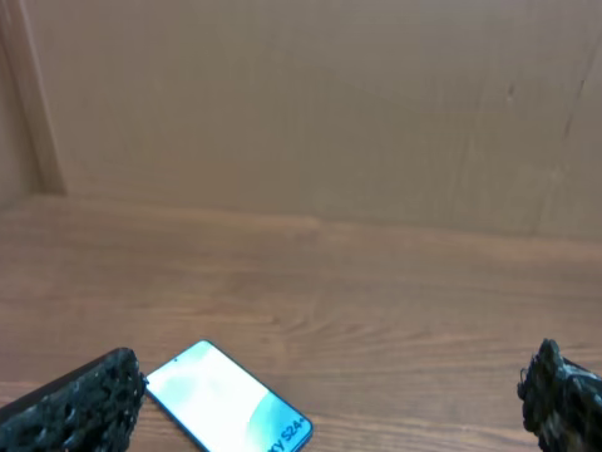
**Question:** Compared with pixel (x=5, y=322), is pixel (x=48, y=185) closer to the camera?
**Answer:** Nope.

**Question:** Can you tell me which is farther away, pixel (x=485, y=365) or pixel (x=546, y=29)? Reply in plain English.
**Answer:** Pixel (x=546, y=29) is deeper.

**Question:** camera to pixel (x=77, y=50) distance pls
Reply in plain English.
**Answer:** Somewhere near 24.6 inches.

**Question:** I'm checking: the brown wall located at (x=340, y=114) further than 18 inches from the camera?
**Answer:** Yep.

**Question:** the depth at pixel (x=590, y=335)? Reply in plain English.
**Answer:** That's 17.7 inches.

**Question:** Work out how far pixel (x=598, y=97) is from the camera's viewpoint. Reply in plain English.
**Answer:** It's roughly 21.3 inches from the lens.

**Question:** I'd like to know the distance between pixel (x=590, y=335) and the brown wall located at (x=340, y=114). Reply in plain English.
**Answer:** 17.4 inches

